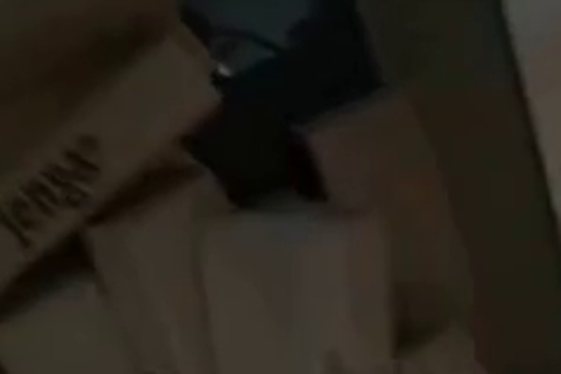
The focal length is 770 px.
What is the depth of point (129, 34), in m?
0.128
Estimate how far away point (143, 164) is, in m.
0.131
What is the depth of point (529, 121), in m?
0.187
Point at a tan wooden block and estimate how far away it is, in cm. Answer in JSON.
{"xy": [157, 95], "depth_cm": 12.5}
